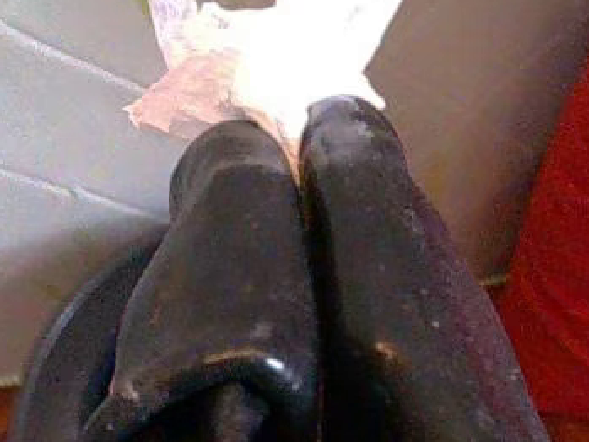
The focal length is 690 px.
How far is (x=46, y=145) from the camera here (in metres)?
0.440

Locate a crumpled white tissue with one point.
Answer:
(286,19)

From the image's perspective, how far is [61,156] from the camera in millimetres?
450

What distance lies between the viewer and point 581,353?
0.547 m

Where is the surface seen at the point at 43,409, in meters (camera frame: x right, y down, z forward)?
(-0.158, 0.118, 0.415)

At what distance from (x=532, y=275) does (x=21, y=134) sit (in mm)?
400

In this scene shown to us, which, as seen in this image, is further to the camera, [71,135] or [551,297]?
[551,297]

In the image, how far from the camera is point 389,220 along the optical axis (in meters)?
0.066

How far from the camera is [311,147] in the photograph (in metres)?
0.083

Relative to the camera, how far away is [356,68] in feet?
0.329

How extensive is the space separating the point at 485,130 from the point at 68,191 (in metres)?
0.311

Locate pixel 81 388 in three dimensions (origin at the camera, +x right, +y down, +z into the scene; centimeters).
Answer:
(-14.6, 11.4, 45.3)

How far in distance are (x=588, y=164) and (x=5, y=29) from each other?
36.3 cm

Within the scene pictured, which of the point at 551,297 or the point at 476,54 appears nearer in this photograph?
the point at 476,54

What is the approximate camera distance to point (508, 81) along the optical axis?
1.590 ft

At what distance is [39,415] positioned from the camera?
1.346 feet
